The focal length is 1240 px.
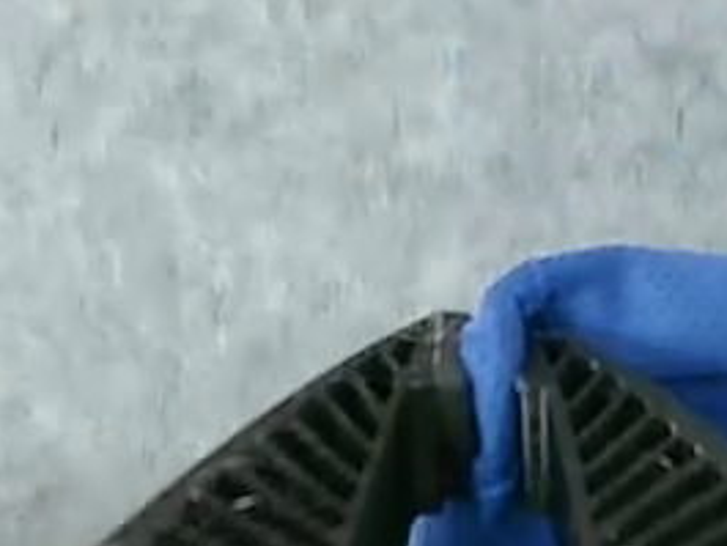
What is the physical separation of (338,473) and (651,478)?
0.026m

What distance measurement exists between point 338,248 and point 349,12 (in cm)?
6.1

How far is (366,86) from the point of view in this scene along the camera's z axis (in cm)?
27.9

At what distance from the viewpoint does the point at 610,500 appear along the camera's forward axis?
0.100 metres

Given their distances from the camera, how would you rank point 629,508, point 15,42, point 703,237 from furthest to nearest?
1. point 15,42
2. point 703,237
3. point 629,508

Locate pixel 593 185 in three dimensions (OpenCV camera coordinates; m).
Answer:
(0.048, -0.018, 0.260)

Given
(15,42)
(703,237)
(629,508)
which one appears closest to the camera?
(629,508)

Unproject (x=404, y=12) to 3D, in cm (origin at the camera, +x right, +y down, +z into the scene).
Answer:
(0.9, -6.0, 28.6)

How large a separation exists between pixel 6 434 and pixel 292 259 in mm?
62

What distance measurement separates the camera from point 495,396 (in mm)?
127

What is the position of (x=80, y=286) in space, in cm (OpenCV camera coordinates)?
(-5.7, 0.2, 26.7)

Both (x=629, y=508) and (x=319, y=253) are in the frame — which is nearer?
(x=629, y=508)

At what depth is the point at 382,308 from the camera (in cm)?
25.5

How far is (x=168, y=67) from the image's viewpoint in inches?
11.35

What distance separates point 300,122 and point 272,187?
0.056 ft

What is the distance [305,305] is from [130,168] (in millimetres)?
52

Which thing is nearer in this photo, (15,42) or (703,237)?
(703,237)

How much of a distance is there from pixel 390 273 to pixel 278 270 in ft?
0.076

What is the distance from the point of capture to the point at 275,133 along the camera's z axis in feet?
0.908

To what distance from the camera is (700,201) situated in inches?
10.04

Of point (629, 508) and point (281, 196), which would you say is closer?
point (629, 508)

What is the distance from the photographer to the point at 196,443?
24.9 cm

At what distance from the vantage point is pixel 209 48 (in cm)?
28.9
